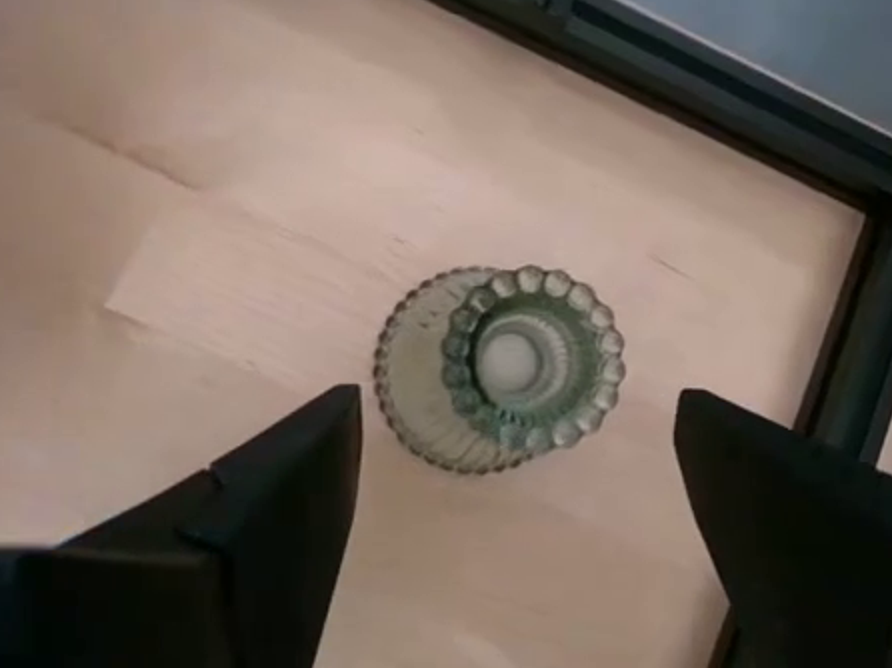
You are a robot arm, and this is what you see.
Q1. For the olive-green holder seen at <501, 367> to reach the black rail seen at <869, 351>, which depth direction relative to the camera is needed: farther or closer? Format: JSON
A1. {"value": "farther"}

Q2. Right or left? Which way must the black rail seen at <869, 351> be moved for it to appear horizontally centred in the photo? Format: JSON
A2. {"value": "left"}

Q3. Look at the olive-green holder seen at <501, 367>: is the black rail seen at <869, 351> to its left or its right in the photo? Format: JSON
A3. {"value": "right"}

